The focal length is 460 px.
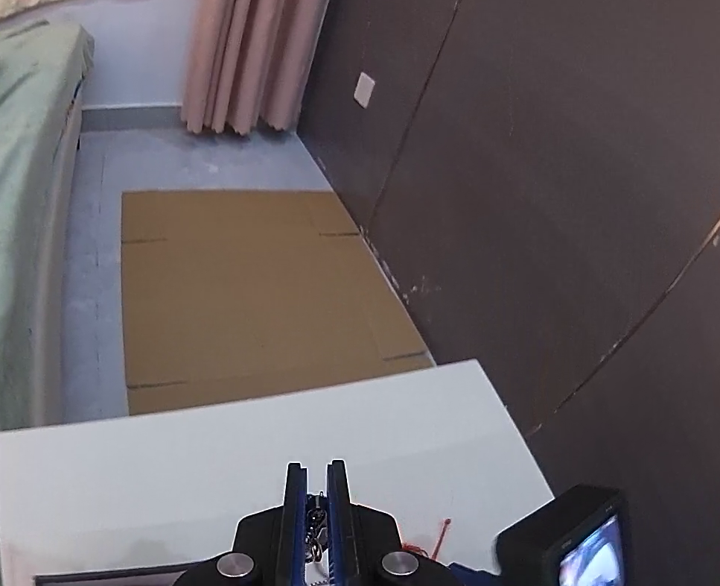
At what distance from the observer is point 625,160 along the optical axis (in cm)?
63.6

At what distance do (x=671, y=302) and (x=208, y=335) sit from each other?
879 mm

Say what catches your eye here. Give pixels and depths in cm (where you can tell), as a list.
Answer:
- flat cardboard sheet [251,299]: 105.8 cm
- silver chain [315,538]
- white table [163,479]: 28.0 cm
- dark wall [646,181]: 60.6 cm

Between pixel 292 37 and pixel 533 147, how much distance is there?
1011 millimetres

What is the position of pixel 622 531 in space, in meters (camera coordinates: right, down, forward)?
(0.139, 0.114, 0.183)

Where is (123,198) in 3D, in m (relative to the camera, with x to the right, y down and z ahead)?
(-0.674, -0.296, 1.195)

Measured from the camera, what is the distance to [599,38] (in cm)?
63.3

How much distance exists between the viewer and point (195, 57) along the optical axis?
1.303 meters

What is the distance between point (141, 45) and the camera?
4.260 ft

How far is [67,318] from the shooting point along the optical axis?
0.849 metres

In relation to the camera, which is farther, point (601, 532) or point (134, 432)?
point (134, 432)

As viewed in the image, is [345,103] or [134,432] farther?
[345,103]

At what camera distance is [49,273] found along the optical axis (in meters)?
0.621

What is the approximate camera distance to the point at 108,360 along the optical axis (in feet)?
2.671

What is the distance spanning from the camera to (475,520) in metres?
0.332

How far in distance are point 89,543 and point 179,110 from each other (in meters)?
1.634

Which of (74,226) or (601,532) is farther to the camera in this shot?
(74,226)

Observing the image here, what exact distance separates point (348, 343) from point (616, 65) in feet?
2.669
